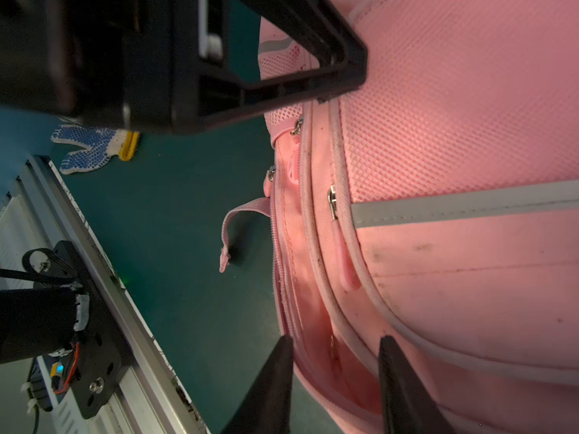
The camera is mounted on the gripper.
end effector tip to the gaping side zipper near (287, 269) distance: 0.059 meters
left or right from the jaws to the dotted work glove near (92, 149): left
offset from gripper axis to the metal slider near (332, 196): left 0.004 meters, up 0.043 meters
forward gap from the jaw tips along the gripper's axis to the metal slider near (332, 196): 0.046 meters
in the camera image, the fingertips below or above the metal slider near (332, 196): below
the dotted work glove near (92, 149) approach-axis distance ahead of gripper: 0.290 meters
